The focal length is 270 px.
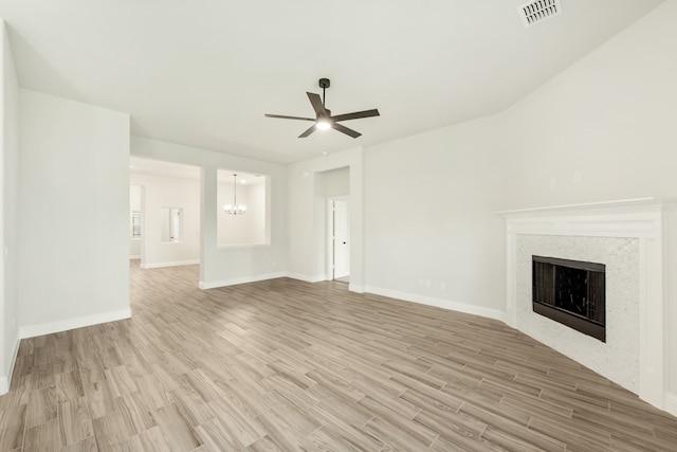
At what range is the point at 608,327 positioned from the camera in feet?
8.35

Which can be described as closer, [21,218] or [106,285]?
[21,218]

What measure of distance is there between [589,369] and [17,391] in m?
5.30

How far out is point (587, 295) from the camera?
2779 millimetres

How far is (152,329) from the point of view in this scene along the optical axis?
12.2 feet

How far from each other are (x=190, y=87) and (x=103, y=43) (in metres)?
0.88

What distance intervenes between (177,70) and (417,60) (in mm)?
2622

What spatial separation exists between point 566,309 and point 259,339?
3.62 metres

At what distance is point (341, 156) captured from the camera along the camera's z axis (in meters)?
6.23

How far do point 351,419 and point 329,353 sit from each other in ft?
3.51

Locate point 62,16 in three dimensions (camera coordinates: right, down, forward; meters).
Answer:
(-2.29, -1.74, 2.23)

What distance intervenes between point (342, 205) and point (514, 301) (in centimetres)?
478

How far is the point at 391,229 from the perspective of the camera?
17.9ft

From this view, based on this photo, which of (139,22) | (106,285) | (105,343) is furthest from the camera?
(106,285)

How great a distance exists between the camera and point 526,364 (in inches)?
109

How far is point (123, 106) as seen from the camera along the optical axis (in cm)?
388

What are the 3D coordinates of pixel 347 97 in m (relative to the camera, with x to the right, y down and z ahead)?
(0.12, -1.69, 3.54)

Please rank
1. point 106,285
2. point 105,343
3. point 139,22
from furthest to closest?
point 106,285
point 105,343
point 139,22

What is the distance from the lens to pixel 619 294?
2.48 metres

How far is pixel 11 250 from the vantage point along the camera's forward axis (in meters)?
2.74

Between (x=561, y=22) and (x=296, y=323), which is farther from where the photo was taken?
(x=296, y=323)

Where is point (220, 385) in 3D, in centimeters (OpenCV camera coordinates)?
(-105, 143, 239)

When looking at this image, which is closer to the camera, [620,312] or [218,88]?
[620,312]
